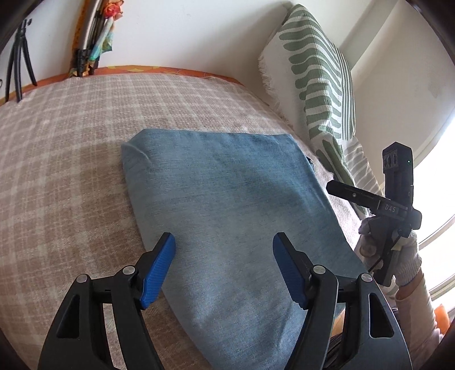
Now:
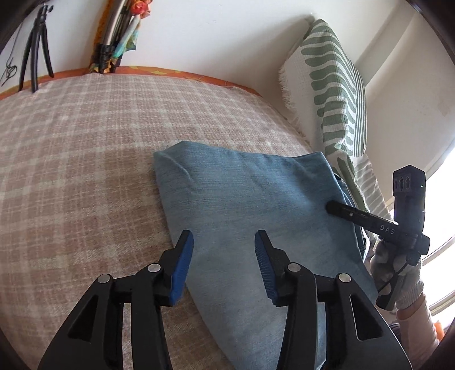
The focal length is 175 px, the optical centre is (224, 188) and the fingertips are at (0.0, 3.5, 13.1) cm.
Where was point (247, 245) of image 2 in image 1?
[211, 222]
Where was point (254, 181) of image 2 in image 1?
[217, 159]
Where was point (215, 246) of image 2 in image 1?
[174, 223]
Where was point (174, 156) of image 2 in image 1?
[136, 144]
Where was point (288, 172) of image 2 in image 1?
[258, 149]
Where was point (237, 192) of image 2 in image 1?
[197, 169]
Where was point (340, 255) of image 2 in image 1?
[322, 234]
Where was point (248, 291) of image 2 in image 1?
[212, 273]
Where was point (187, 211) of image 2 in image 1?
[146, 191]
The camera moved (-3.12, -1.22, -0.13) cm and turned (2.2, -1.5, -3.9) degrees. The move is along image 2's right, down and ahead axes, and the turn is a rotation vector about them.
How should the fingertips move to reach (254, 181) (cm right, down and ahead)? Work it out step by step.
In image 1: (217, 159)
Lens distortion: small
With the camera's turn undone = (217, 159) rotated by (-2.2, 1.5, 3.9) degrees = (223, 166)
Disparity in x = 223 − 254 = -31 px
Pixels from centre = 223 − 224 = -1 px
Depth = (focal length × move right − pixels from centre × move ahead) ÷ disparity = (175 × (-3.12) − (-1) × (-0.13)) ÷ (-31) = (-546 − 0.13) ÷ (-31) = -546.13 ÷ (-31) = 17.6 cm
Right of the camera = (x − centre x) × depth ÷ focal length = (254 − 224) × 17.6 ÷ 175 = 3.0 cm
Down from the camera = (y − centre y) × depth ÷ focal length = (181 − 188) × 17.6 ÷ 175 = -0.7 cm
Offset = (right, down, depth) − fingertips = (3.0, -0.7, 17.6) − (0.0, 3.5, 13.1) = (3.0, -4.2, 4.5) cm
Is that point where the fingertips would close? no
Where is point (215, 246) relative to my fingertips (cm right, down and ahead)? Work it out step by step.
In image 1: (174, 223)
Lens distortion: small
With the camera's turn undone = (174, 223) rotated by (-2.2, 1.5, 3.9) degrees = (176, 226)
Disparity in x = 176 − 215 = -39 px
Pixels from centre = 176 − 224 = -48 px
Depth = (focal length × move right − pixels from centre × move ahead) ÷ disparity = (175 × (-3.12) − (-48) × (-0.13)) ÷ (-39) = (-546 − 6.24) ÷ (-39) = -552.24 ÷ (-39) = 14.2 cm
Right of the camera ≈ -0.7 cm
Down from the camera ≈ 4.9 cm
Offset = (right, down, depth) − fingertips = (-0.7, 4.9, 14.2) − (0.0, 3.5, 13.1) = (-0.7, 1.4, 1.1) cm
Is that point where the fingertips would close? maybe
